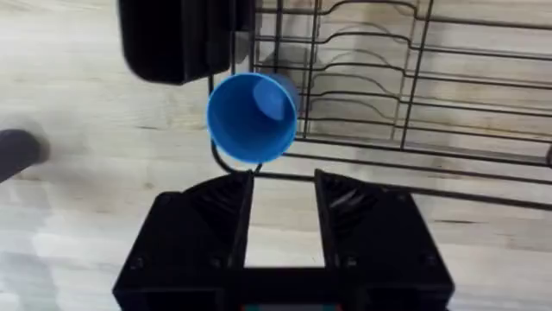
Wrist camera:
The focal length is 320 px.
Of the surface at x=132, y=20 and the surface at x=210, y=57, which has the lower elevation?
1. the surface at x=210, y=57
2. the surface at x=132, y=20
1. the surface at x=210, y=57
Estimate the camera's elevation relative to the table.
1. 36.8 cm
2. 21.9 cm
1. 36.8 cm
